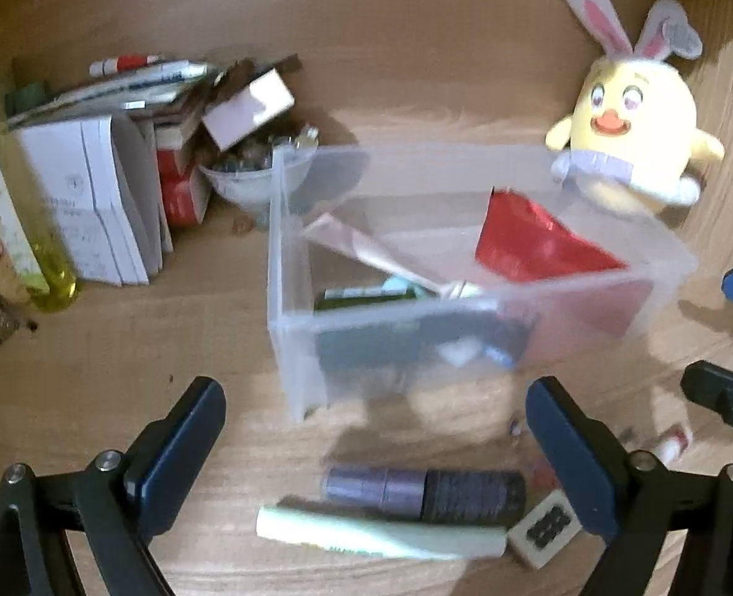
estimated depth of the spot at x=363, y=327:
5.8 inches
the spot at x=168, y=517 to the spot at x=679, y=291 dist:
15.5 inches
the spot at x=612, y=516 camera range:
2.2 inches
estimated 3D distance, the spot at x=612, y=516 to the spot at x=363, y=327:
4.3 inches
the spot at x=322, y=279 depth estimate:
10.6 inches
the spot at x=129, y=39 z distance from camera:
9.7 inches
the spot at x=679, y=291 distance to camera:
10.5 inches
